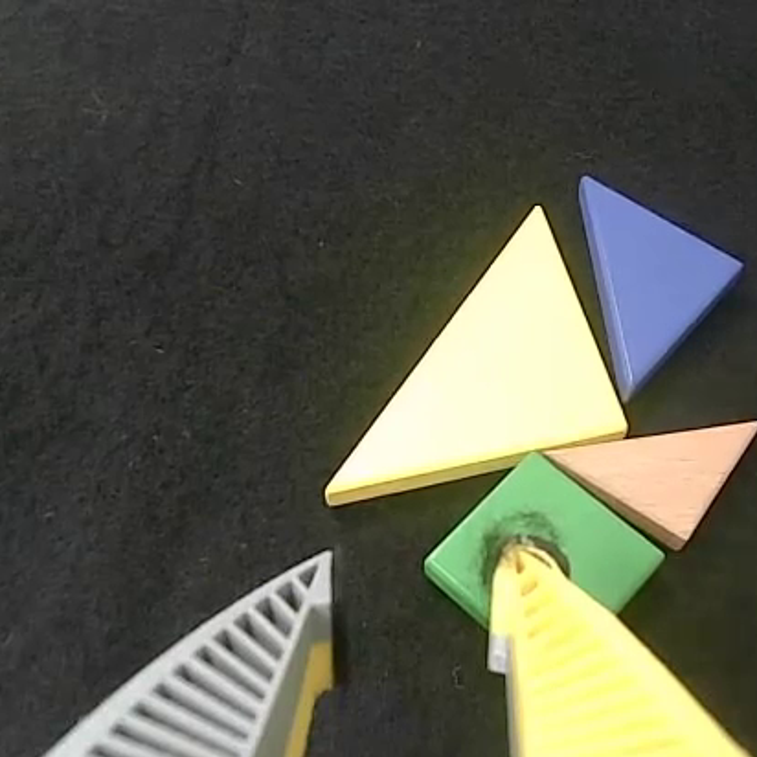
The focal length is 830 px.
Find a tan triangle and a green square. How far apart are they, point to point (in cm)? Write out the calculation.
Tan triangle: at (662, 482), depth ≈ 17.7 cm
Green square: at (539, 504), depth ≈ 17.2 cm
Offset across the image ≈ 2.7 cm
Depth offset = 17.7 - 17.2 = 0.5 cm
Distance = √(offset across the image² + depth offset²) = √(2.7² + 0.5²) = 2.7 cm
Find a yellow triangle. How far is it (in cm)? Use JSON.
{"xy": [509, 384], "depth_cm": 18.8}
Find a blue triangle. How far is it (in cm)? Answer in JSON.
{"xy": [662, 276], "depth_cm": 20.0}
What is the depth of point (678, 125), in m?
0.233
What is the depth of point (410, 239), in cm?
21.9
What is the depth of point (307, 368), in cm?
20.2
